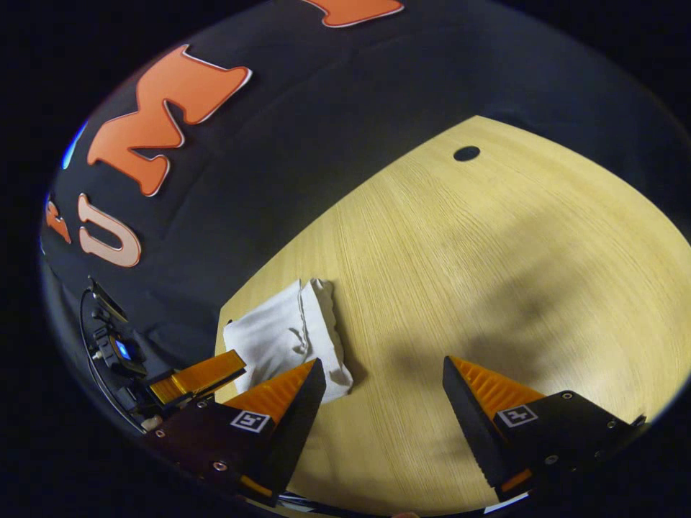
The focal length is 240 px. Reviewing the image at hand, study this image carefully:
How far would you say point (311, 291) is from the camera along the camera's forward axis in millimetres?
356

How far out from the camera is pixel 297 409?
87 millimetres

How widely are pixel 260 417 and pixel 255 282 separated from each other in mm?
656

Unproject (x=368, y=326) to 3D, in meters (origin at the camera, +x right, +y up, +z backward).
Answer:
(0.029, -0.104, -0.301)

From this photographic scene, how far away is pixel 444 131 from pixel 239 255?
67.2 cm

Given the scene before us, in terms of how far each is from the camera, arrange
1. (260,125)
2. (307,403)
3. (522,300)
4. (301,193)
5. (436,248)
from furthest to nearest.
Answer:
(301,193) > (260,125) > (436,248) > (522,300) > (307,403)

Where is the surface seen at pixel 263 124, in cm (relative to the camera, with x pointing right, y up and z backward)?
(-17.3, 30.0, -36.4)

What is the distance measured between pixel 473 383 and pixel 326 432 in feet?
0.913

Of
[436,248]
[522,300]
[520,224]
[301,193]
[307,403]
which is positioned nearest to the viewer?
[307,403]

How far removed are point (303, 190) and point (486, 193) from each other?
0.400 metres

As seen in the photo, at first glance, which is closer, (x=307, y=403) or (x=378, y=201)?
(x=307, y=403)

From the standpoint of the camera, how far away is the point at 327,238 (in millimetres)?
501

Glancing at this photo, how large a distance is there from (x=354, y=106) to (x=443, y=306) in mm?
447

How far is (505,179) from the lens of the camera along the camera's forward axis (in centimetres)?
26.0

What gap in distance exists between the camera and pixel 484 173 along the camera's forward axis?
0.963 feet

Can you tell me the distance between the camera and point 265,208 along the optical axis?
537 mm

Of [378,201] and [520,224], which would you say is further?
[378,201]

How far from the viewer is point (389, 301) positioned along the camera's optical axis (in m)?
0.299

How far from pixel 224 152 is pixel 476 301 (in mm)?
529

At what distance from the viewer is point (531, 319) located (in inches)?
6.34

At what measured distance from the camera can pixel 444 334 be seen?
0.221 m

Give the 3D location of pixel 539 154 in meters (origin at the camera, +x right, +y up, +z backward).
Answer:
(0.297, 0.196, -0.231)

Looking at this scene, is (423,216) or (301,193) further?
(301,193)
